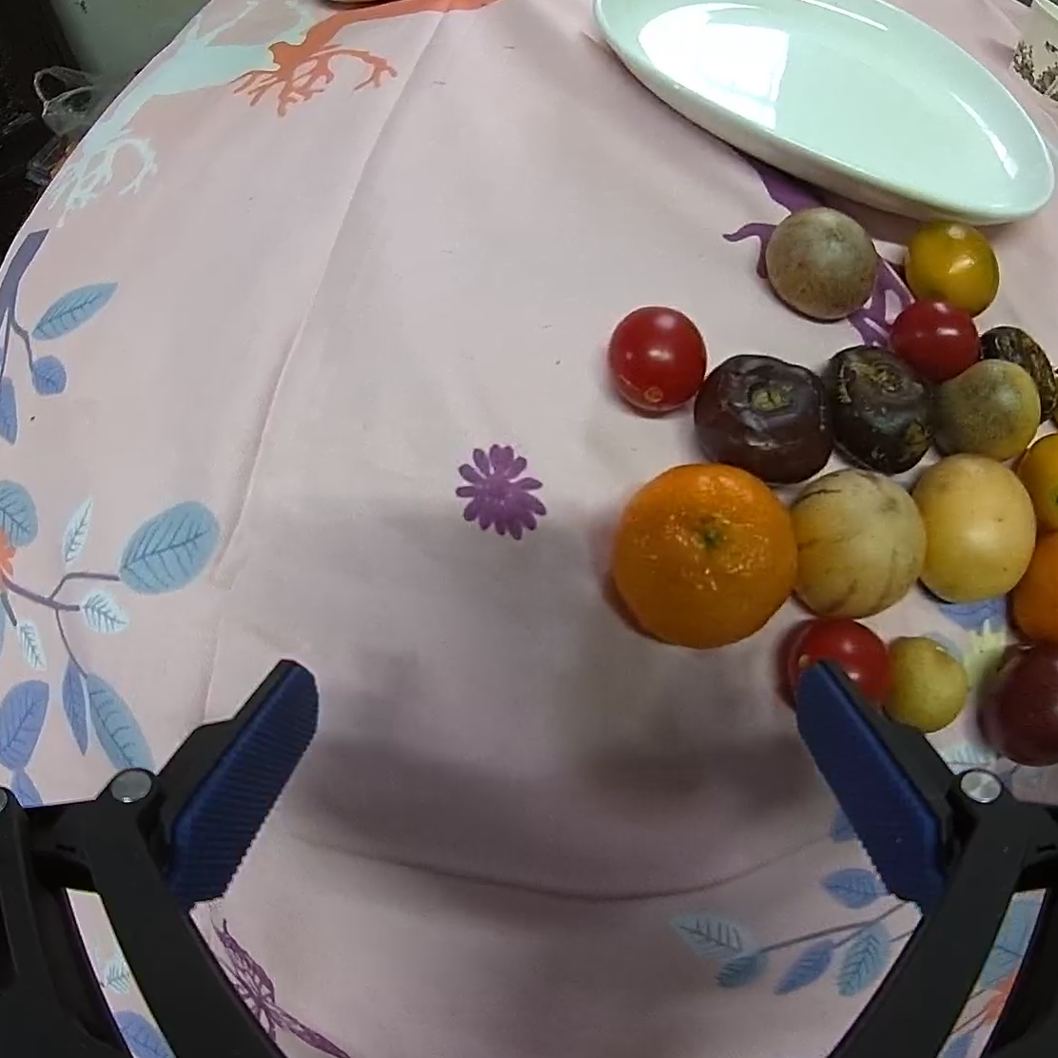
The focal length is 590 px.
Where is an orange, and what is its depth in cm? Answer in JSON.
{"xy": [706, 556], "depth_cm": 12.6}
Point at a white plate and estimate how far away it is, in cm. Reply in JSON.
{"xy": [823, 83], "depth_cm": 23.0}
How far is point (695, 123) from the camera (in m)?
0.198
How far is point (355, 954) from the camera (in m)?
0.121
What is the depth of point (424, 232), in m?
0.195
